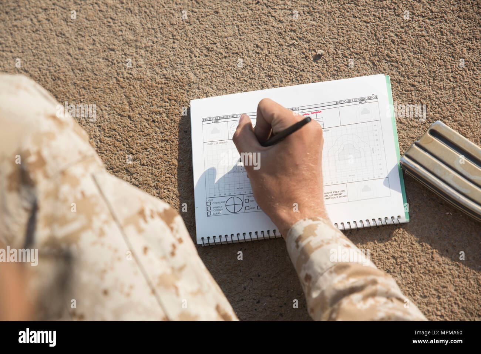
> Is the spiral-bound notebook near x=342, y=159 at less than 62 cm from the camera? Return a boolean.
True
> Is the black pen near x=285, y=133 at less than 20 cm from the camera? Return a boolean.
False
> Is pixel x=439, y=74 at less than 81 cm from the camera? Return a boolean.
True
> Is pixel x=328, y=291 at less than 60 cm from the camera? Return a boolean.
True
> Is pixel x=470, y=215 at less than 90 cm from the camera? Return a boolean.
True
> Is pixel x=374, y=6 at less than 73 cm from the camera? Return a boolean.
True
